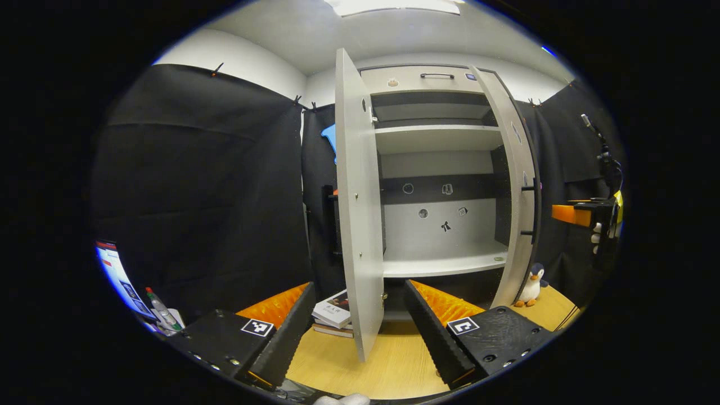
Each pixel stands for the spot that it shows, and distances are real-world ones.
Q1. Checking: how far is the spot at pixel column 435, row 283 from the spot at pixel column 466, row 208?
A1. 14.9 inches

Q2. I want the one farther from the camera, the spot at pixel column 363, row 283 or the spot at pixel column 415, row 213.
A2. The spot at pixel column 415, row 213

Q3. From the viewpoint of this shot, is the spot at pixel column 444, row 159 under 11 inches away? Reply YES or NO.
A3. NO

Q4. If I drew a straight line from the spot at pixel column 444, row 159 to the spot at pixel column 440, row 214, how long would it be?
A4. 9.9 inches

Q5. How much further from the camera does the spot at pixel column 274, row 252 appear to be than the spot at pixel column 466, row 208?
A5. 8.9 inches

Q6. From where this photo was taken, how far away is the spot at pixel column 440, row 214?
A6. 26.3 inches

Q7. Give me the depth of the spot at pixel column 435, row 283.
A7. 25.4 inches

